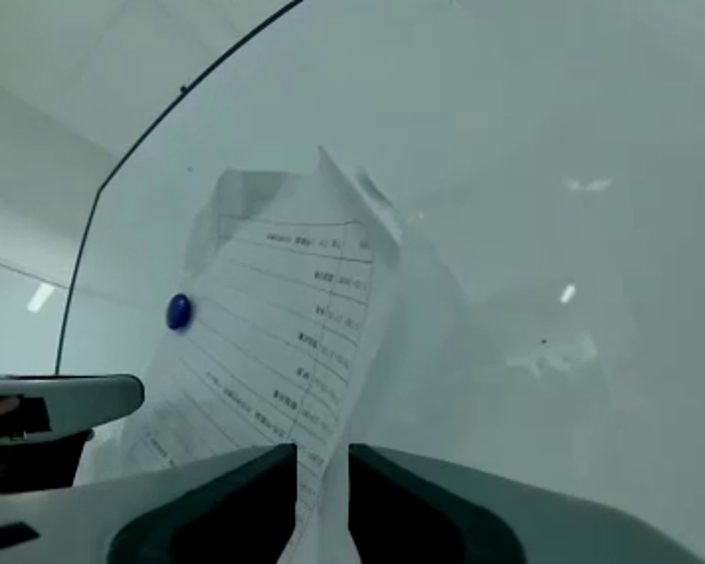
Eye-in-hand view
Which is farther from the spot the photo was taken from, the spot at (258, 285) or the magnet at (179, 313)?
The magnet at (179, 313).
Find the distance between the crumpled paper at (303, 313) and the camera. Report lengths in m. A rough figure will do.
0.15 m.
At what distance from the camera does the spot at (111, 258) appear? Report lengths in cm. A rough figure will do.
35 cm.
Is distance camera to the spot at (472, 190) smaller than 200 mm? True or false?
True.
